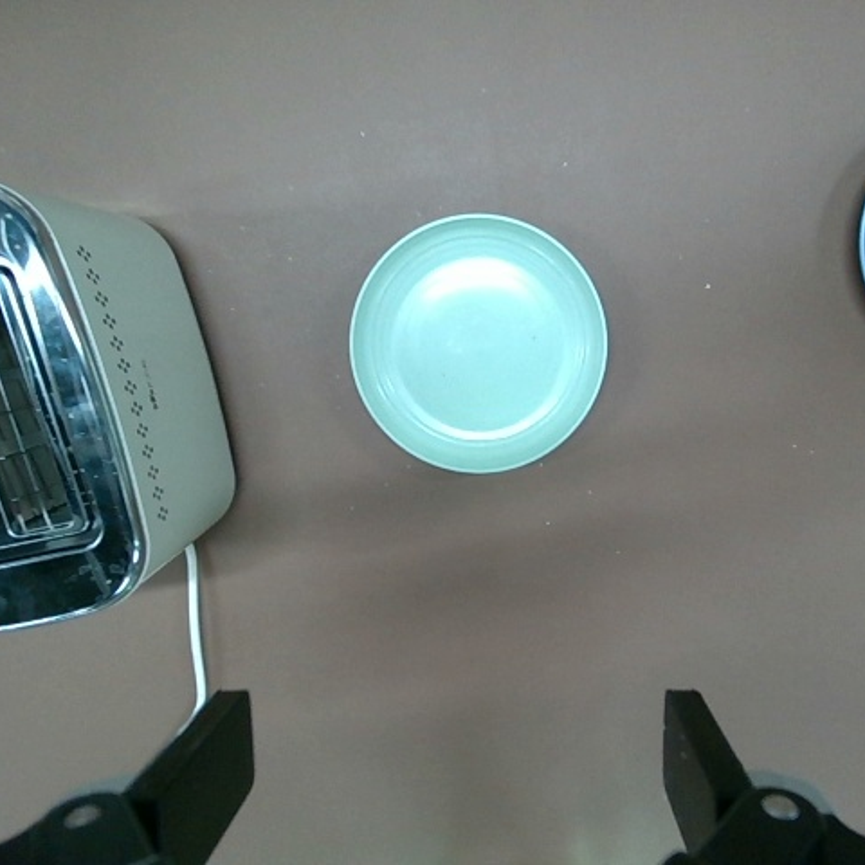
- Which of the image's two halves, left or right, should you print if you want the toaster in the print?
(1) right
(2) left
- (2) left
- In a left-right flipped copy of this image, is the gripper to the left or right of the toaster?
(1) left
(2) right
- (1) left
